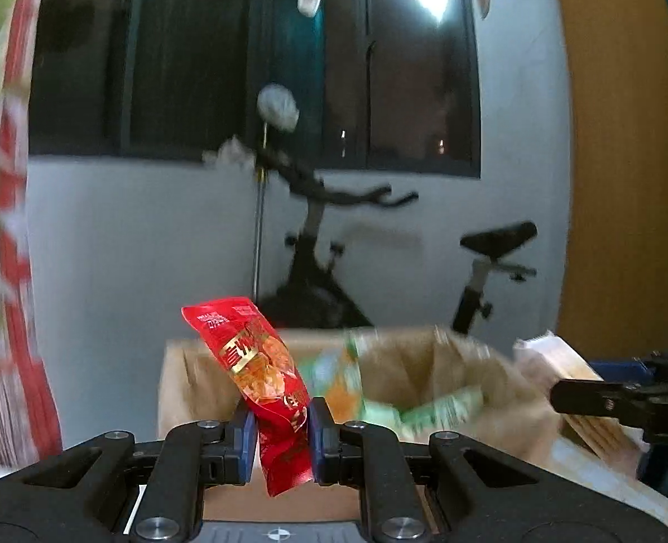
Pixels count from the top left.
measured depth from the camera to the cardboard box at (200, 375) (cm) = 38
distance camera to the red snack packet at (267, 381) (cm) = 13
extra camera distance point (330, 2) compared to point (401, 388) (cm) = 123
